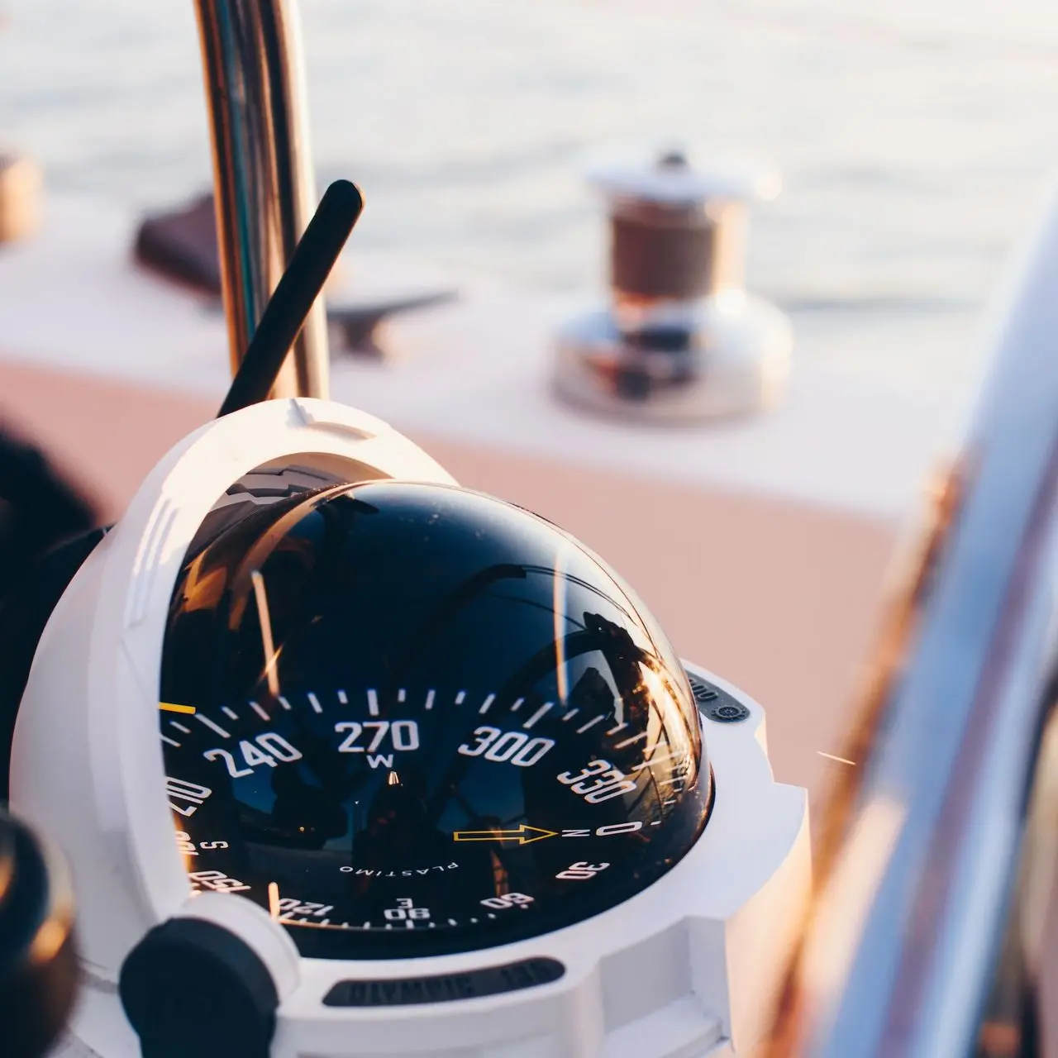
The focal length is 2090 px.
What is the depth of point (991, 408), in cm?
60.1
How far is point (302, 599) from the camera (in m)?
0.459
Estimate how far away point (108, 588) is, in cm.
44.2
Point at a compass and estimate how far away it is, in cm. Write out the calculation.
Position in the image: (422, 722)
Edge pixels: (164, 646), (706, 807)
Apparent size = √((706 - 164)² + (807 - 646)²) = 565 px
True size ≈ 12.5 cm
Distance = focal length × true size / apparent size = 2090 × 12.5 / 565 = 46.2 cm
